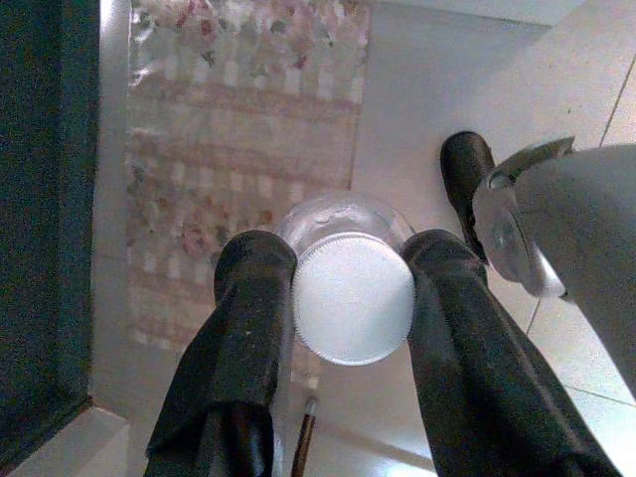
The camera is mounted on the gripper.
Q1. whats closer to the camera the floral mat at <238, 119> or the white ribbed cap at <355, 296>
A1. The white ribbed cap

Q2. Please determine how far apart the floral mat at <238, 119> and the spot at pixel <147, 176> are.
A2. Approximately 199 mm

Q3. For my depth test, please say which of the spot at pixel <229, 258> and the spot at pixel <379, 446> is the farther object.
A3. The spot at pixel <379, 446>

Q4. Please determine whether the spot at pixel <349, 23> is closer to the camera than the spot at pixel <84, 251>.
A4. Yes

